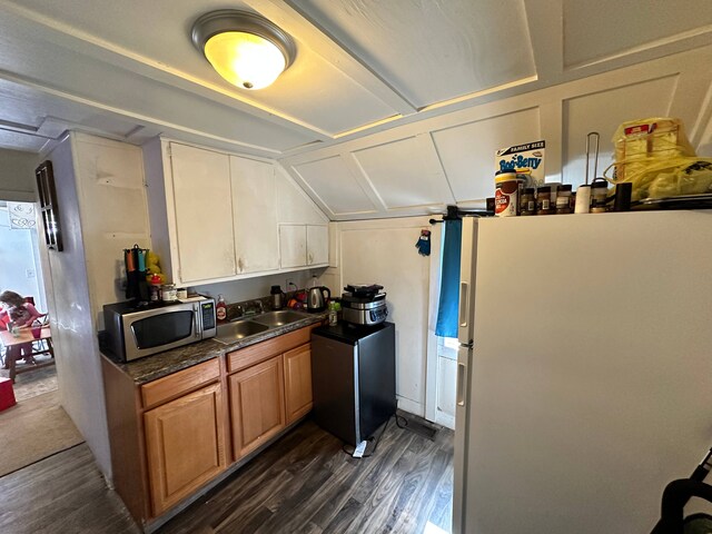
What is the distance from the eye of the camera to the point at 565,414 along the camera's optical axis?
906 mm

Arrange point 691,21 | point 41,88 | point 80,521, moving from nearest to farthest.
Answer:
point 691,21 → point 41,88 → point 80,521

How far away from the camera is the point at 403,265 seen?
253cm

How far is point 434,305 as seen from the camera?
2338 millimetres

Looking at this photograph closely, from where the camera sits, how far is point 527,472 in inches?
39.1

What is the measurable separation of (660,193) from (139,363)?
236 cm

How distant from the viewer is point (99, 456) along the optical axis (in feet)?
6.48

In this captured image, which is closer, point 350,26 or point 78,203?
point 350,26

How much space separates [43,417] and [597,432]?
4125 mm

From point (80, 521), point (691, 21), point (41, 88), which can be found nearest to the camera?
point (691, 21)

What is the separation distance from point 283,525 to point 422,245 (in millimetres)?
2095

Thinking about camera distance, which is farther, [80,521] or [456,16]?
[80,521]

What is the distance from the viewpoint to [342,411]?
2.19 m

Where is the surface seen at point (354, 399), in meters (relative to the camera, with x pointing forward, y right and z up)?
(2.10, -0.01, -1.02)

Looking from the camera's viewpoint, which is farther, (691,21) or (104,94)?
(104,94)

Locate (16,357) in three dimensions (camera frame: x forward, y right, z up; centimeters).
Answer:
(325, -403, -108)

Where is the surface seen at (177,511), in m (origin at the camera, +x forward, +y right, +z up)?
(1.65, -1.08, -1.48)

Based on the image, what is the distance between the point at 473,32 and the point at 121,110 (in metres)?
1.68

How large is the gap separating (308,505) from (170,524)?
0.79 metres

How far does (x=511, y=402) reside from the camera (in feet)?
3.36

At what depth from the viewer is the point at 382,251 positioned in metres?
2.65

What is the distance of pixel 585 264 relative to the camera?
2.78 feet

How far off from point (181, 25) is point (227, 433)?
7.07 feet
